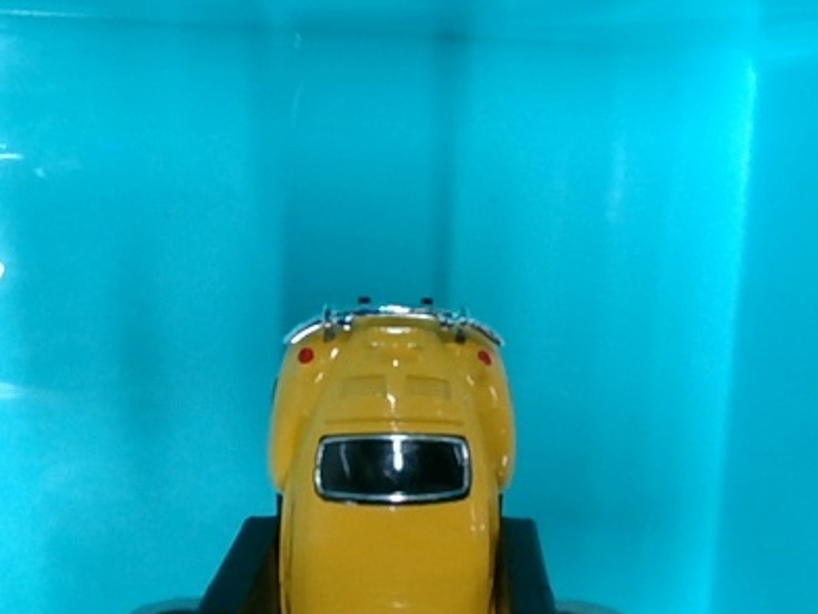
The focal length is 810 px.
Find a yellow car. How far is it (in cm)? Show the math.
Position in the image: (388, 552)
Edge pixels: (279, 529), (500, 529)
Size in pixels = 500 − 279 = 221 px
True size ≈ 3.7 cm
Depth = focal length × true size / size in pixels = 810 × 3.7 / 221 = 13.6 cm
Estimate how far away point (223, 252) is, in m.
0.212
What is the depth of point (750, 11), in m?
0.191
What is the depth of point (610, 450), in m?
0.269
